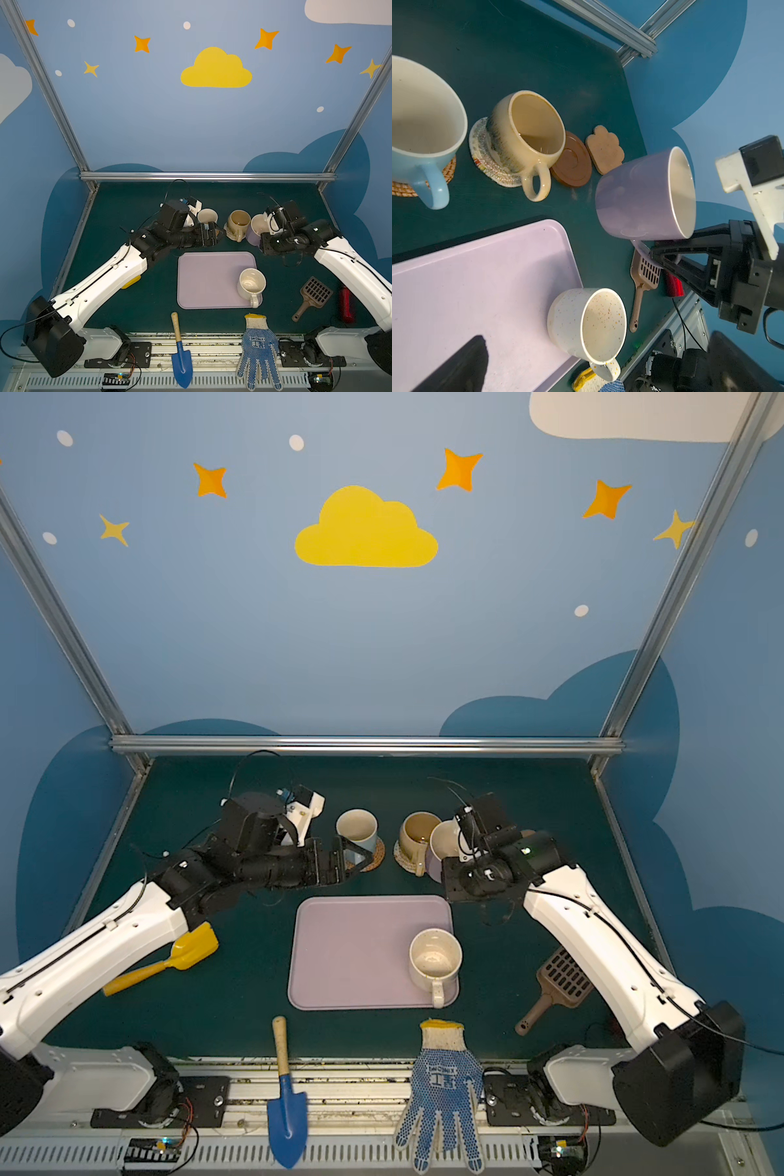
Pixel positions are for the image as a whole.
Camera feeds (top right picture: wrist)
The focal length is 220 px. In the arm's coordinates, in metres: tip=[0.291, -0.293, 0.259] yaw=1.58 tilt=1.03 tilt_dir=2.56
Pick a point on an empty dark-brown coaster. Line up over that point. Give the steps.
Empty dark-brown coaster: pixel (572, 162)
Going straight down, the gripper lands at: (455, 313)
Offset right in the picture ≈ 0.158 m
Offset up in the picture ≈ 0.250 m
Picture right, in the arm's axes = (cos(yaw), sin(yaw)) = (cos(1.58), sin(1.58)) = (-0.009, 1.000)
Picture up, in the arm's axes = (-sin(yaw), cos(yaw)) = (-1.000, -0.009)
Move = offset right * picture right + offset up * picture up = 0.158 * (-0.009, 1.000) + 0.250 * (-1.000, -0.009) = (-0.251, 0.156) m
Goal = tip + move = (0.291, -0.293) + (-0.251, 0.156) = (0.040, -0.137) m
Length of the move = sqrt((-0.251)^2 + 0.156^2) = 0.296 m
Lined up before the move (within 0.02 m)? 0.296 >= 0.02, so no
